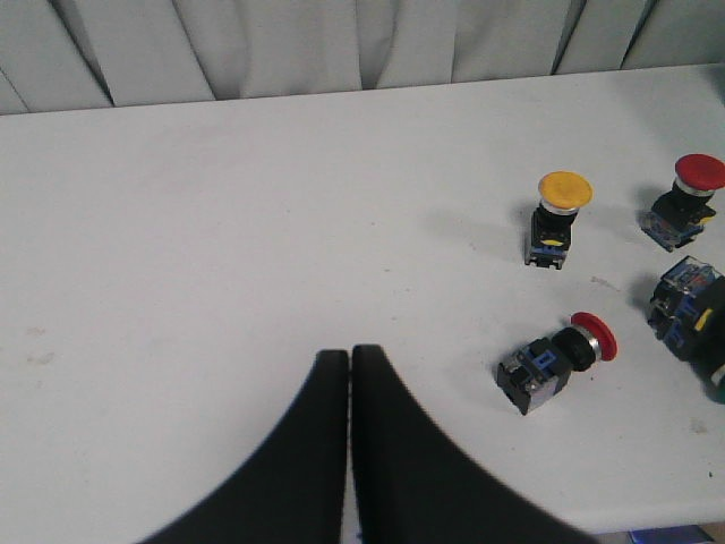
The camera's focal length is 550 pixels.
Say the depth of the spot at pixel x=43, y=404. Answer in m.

0.385 m

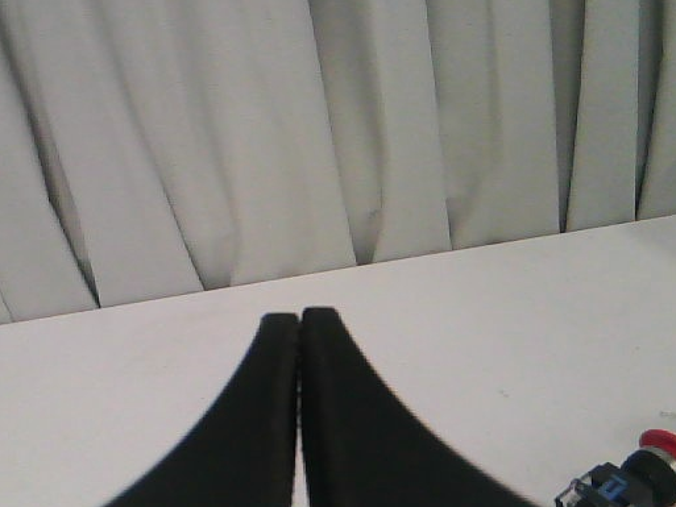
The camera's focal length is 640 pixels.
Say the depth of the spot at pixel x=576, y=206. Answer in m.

0.695 m

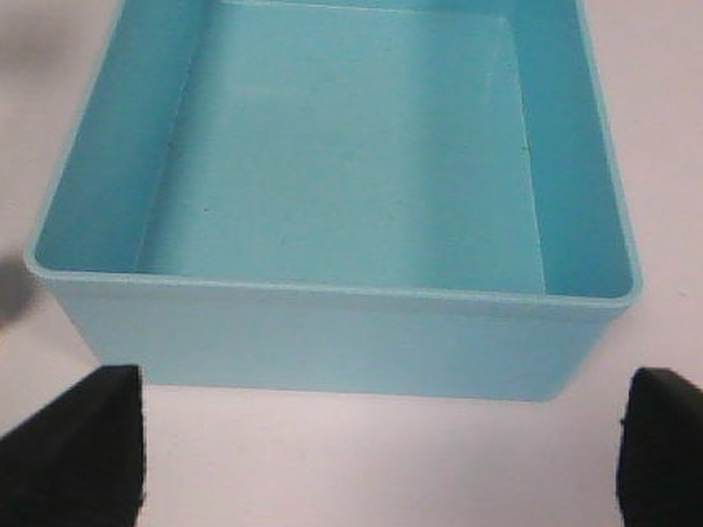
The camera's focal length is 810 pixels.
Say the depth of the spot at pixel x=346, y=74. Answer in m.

0.525 m

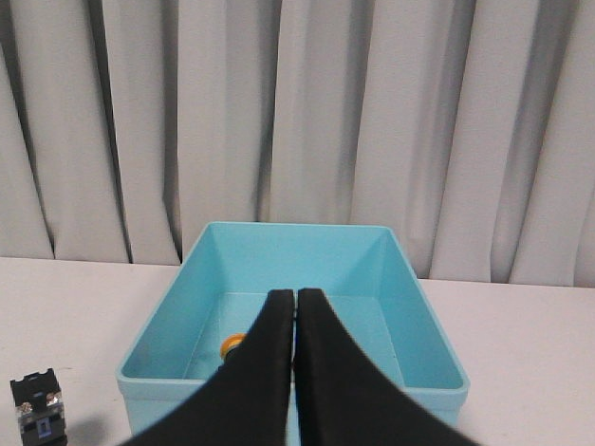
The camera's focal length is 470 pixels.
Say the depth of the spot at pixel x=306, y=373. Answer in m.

0.086 m

